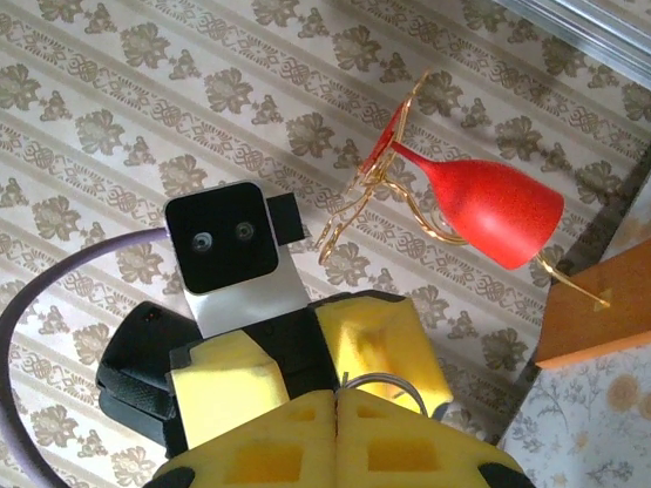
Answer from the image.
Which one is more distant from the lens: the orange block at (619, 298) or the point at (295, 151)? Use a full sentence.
Out of the orange block at (619, 298) and the point at (295, 151), the one further from the camera is the point at (295, 151).
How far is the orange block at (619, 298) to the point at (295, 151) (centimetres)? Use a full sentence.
Measured point to point, the orange block at (619, 298) and the point at (295, 151) are 45 cm apart.
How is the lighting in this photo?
The lighting is uneven, with bright patches on the left and shadows toward the right.
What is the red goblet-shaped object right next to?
A curly gold-coloured metal stand
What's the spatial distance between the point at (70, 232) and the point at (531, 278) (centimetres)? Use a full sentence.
The distance from the point at (70, 232) to the point at (531, 278) is 69 cm.
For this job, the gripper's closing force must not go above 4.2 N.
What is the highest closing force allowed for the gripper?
4.2 N
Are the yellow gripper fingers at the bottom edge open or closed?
The gripper looks closed, with its two fingers meeting in the middle.
